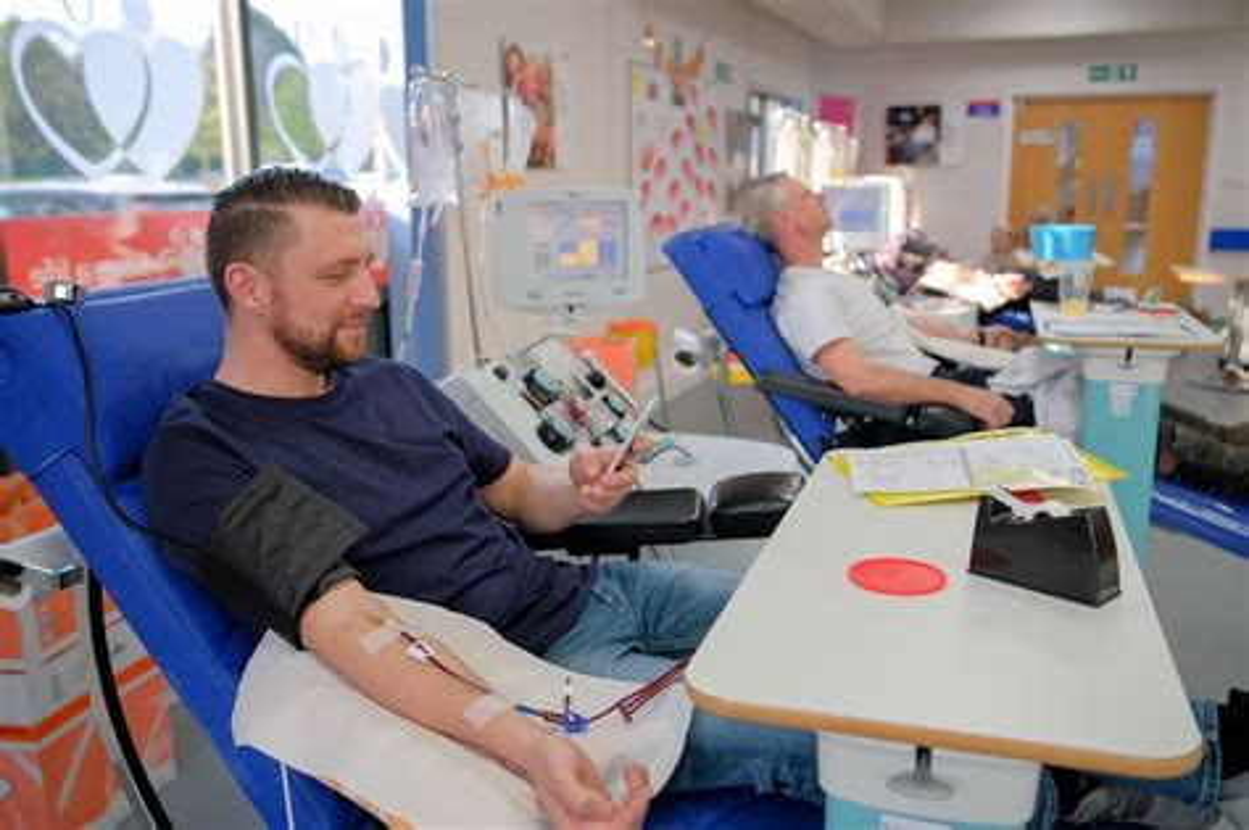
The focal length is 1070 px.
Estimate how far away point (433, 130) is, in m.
2.432
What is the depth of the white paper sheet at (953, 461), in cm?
139.5
